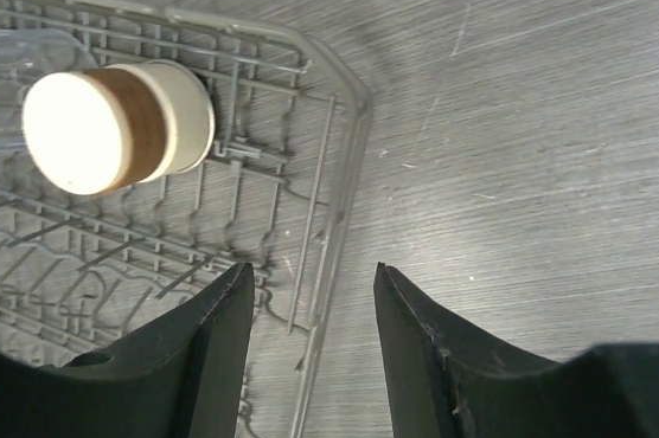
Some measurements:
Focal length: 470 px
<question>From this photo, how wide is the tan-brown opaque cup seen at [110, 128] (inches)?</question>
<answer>2.5 in</answer>
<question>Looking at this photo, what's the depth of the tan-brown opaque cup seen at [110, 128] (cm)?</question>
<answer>23.6 cm</answer>
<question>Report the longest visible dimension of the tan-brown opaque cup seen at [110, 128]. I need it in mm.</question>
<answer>108 mm</answer>
